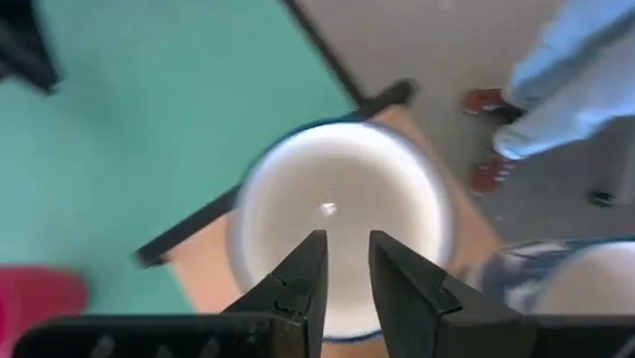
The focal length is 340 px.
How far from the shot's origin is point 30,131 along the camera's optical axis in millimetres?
408

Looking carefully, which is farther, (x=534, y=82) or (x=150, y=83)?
(x=534, y=82)

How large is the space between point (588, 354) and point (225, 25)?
0.470 metres

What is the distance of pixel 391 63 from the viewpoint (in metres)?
1.309

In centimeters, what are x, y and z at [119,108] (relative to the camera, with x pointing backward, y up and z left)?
(-41.1, 8.6, 24.1)

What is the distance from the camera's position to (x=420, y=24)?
1.327 meters

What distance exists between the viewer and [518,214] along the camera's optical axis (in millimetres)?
1180

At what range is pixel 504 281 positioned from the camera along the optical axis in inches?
5.79

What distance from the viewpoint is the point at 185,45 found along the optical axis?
0.424m

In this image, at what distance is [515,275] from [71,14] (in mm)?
557

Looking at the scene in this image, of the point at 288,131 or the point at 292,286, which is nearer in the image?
the point at 292,286

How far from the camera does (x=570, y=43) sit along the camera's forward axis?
2.978ft

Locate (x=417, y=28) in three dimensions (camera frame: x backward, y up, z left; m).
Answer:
(-1.326, 0.585, -0.391)

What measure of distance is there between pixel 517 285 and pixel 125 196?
0.399m

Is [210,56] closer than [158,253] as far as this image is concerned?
No

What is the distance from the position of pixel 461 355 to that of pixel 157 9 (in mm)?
508

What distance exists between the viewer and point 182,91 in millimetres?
413
